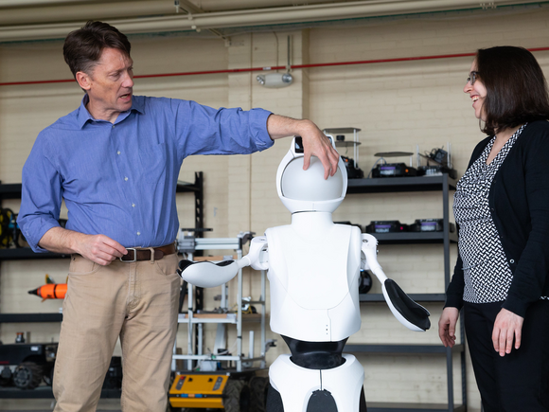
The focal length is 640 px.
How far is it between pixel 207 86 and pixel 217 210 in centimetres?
116

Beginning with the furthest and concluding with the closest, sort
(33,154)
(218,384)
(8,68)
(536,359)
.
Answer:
1. (8,68)
2. (218,384)
3. (33,154)
4. (536,359)

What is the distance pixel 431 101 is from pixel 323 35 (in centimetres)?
115

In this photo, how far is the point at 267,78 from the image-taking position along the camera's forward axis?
545 cm

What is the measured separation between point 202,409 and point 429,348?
70.2 inches

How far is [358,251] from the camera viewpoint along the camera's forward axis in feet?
6.92

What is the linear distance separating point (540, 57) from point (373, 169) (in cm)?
172

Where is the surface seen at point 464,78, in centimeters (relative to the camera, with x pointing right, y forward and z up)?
(161, 536, 108)

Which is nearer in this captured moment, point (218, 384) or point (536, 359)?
point (536, 359)

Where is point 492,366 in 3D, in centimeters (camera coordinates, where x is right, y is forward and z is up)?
(61, 176, -44)

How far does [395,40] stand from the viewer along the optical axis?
556 centimetres

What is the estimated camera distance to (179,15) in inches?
203

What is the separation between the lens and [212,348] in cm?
571

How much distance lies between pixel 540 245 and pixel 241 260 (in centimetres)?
94

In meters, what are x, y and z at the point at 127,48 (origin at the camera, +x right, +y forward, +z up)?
(-0.47, 2.05, 0.50)

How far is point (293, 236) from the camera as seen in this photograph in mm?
2110

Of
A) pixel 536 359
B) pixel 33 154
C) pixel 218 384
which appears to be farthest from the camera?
pixel 218 384

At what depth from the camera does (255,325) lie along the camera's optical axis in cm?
558

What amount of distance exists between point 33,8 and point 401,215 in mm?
3567

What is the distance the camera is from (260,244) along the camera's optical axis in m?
2.15

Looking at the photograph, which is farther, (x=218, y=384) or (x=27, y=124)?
(x=27, y=124)

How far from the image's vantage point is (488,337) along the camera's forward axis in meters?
1.75
